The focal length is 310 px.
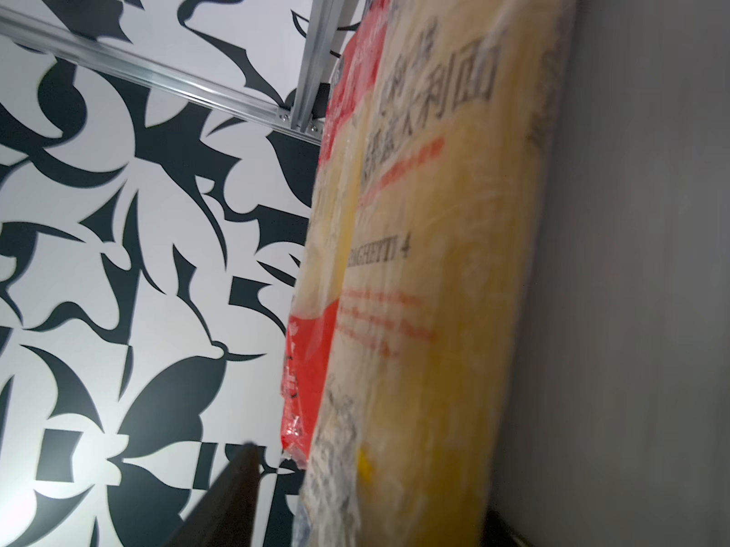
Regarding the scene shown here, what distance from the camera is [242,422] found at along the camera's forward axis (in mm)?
625

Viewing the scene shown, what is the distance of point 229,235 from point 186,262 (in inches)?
3.73

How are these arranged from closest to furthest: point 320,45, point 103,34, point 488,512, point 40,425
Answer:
point 488,512 < point 320,45 < point 103,34 < point 40,425

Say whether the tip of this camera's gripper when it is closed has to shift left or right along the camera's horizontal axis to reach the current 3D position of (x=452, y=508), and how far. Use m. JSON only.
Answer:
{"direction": "right", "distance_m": 0.025}

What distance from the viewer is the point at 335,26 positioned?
1.186 ft

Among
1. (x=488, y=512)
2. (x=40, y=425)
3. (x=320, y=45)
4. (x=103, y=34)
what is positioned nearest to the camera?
(x=488, y=512)

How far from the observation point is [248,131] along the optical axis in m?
0.600

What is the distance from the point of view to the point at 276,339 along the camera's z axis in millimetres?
642

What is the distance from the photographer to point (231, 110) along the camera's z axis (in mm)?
576

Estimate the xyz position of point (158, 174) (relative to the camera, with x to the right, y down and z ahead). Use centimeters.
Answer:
(-39.3, -17.6, 55.1)

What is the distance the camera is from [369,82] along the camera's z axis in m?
0.162

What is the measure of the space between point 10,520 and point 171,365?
373 millimetres

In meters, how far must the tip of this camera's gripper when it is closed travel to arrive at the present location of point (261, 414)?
0.630

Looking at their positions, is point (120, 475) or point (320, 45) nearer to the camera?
point (320, 45)

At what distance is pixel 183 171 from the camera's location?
565mm

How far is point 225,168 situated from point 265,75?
184 millimetres

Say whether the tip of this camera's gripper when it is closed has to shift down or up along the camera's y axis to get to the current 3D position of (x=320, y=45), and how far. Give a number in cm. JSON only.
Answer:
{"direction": "up", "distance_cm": 32.5}

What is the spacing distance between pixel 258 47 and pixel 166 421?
25.40 inches

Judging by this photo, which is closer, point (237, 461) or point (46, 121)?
point (237, 461)

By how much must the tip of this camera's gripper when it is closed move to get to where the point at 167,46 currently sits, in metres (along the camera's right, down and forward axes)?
(-0.304, -0.388, 0.370)

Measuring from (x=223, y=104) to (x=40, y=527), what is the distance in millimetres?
821

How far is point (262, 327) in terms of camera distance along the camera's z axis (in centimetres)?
63.0

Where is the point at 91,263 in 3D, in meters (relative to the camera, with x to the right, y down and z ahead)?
(-0.503, -0.017, 0.522)

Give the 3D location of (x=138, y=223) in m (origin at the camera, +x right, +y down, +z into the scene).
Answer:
(-0.428, -0.088, 0.544)

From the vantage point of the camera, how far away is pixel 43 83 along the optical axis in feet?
1.594

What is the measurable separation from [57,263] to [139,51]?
14.79 inches
